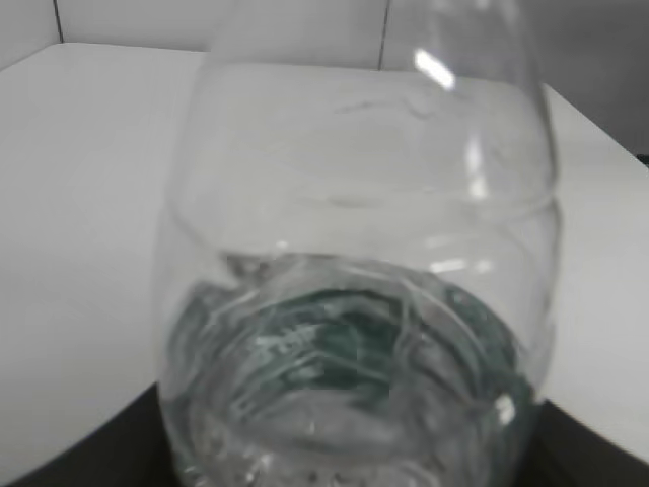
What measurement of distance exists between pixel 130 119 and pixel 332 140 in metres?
0.185

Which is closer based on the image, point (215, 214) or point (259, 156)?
point (215, 214)

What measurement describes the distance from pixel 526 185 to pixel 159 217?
0.270 metres

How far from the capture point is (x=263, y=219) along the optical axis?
1.022ft

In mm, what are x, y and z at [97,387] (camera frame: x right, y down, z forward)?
(-91, 64, 203)

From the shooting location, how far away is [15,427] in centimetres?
18.4

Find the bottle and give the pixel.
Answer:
(355, 304)

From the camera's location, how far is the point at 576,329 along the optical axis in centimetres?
24.8

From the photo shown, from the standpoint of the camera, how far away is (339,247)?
0.292 meters

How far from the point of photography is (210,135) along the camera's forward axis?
0.419 m

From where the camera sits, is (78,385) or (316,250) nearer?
(78,385)

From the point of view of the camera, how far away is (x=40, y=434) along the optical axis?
183mm

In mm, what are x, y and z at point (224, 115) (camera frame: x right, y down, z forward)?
(-92, -102, 457)

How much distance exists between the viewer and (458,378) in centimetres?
10.8

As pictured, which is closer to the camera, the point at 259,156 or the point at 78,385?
the point at 78,385

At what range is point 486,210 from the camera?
1.135 ft

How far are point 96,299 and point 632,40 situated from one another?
26.19 inches
